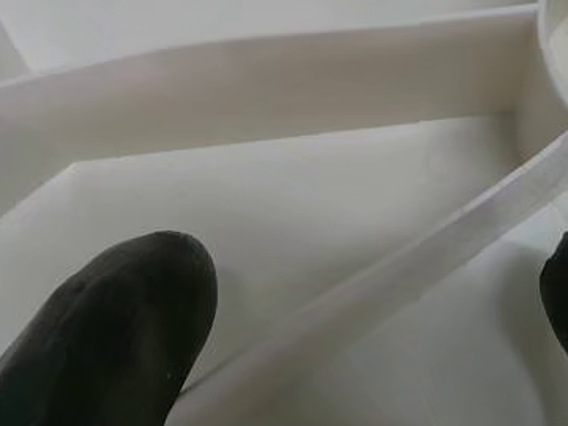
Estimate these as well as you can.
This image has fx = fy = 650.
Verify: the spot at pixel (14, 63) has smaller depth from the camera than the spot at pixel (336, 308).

No

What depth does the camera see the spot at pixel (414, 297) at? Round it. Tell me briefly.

It's about 11 centimeters away.

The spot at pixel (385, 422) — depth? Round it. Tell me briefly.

About 11 centimeters.

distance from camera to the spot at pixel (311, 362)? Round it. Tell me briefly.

Maybe 11 centimeters.

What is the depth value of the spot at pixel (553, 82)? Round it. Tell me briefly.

The camera is 10 centimeters from the spot at pixel (553, 82).

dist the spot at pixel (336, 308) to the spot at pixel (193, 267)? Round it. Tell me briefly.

Looks like 3 centimeters.

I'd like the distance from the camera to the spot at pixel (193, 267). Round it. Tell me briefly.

It's roughly 9 centimeters from the lens.

